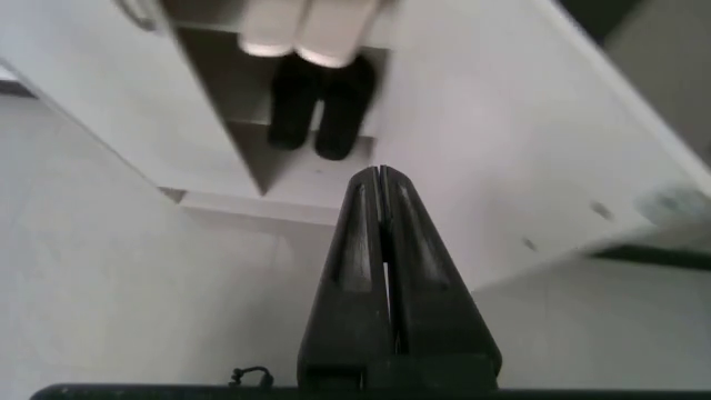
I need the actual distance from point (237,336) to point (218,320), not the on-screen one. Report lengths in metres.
0.071

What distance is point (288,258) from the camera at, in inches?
42.6

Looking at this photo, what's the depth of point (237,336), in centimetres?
100.5

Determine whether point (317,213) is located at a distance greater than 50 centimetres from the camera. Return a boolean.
True

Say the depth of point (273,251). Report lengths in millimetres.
1081

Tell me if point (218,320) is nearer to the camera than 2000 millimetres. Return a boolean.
True

